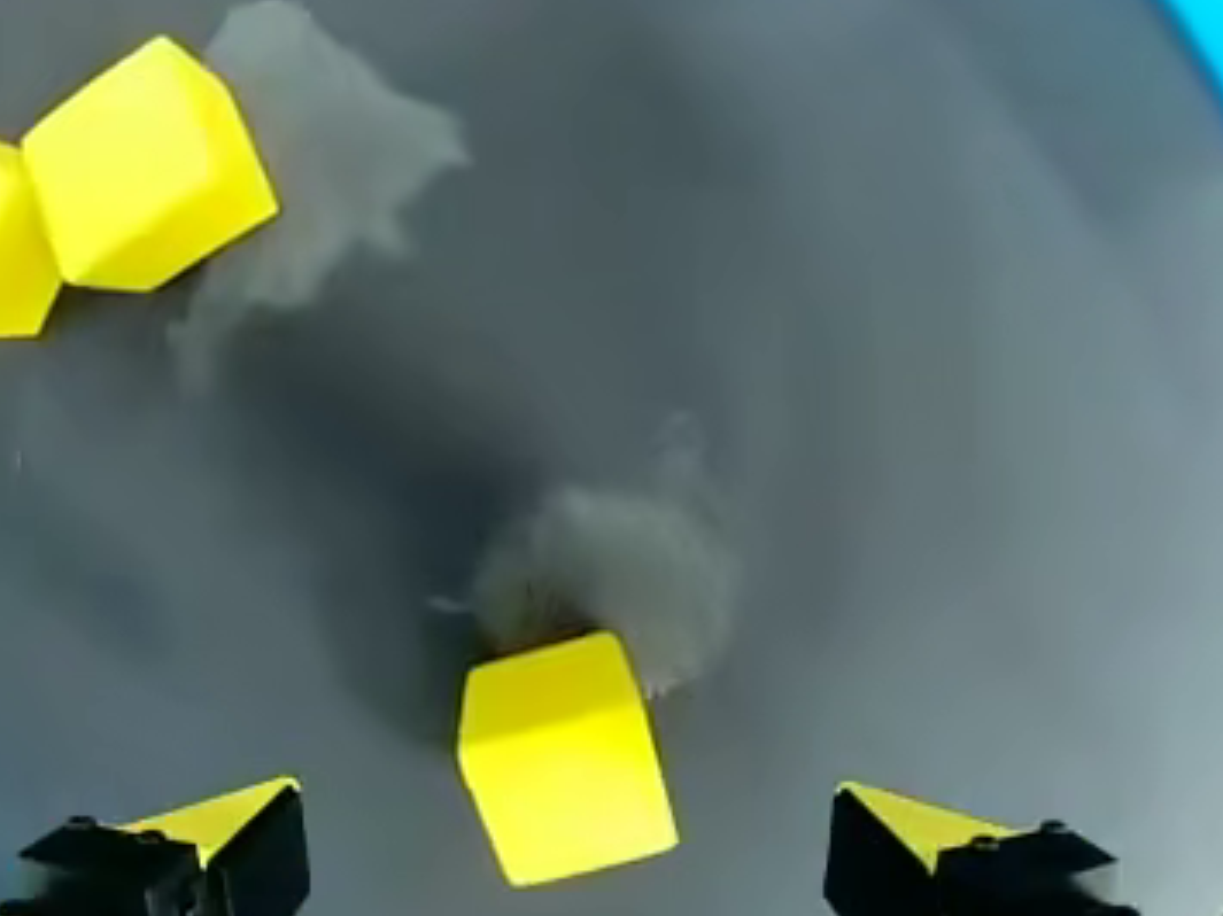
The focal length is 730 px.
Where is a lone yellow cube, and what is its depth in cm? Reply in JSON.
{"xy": [566, 759], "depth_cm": 10.7}
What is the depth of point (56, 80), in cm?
10.1
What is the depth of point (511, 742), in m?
0.106
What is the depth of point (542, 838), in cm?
11.1
